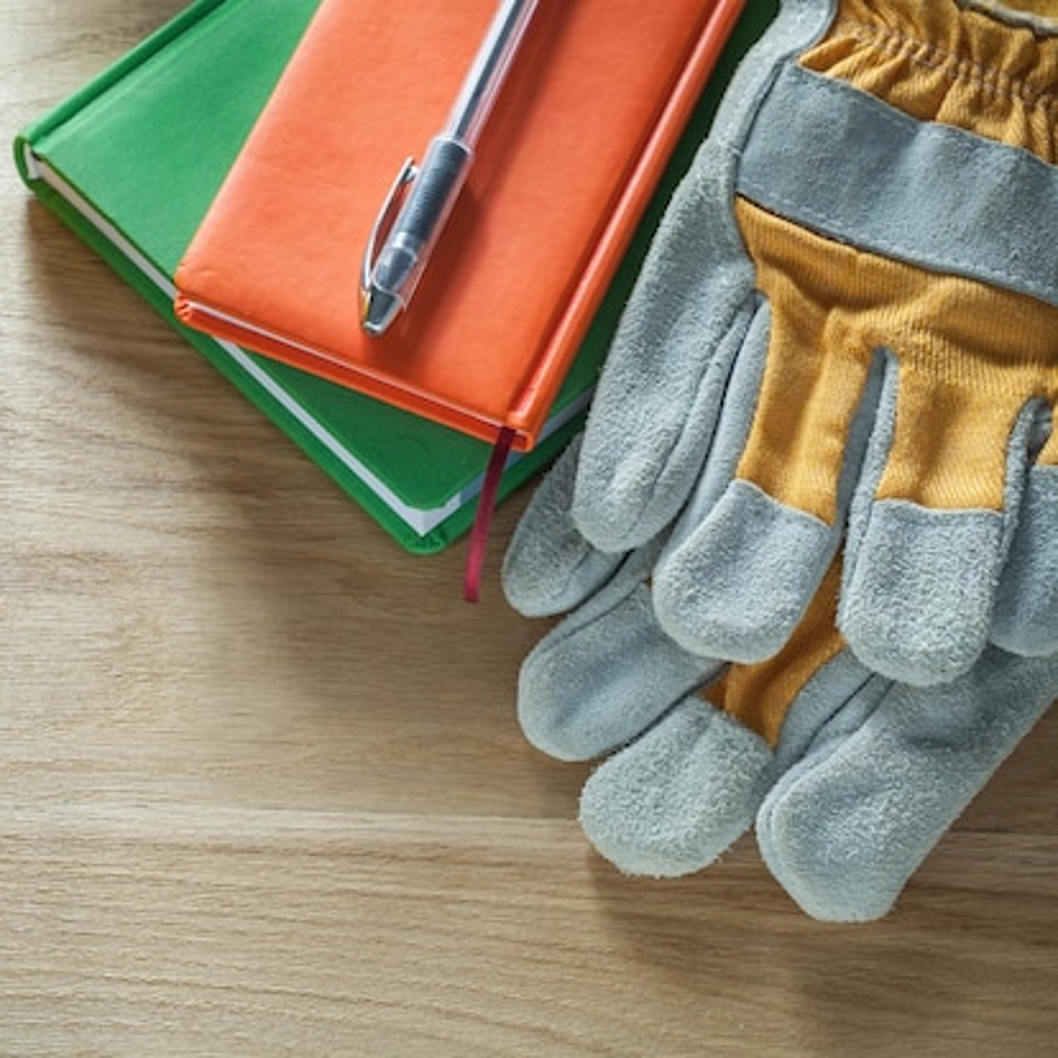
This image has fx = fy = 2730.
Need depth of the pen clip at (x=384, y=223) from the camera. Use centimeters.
It's about 65.8 cm away.
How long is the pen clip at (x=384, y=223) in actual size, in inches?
around 1.4 in
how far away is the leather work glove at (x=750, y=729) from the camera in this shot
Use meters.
Its depth is about 0.651 m.
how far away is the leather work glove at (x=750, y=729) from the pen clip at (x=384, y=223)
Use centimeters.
14.9 cm
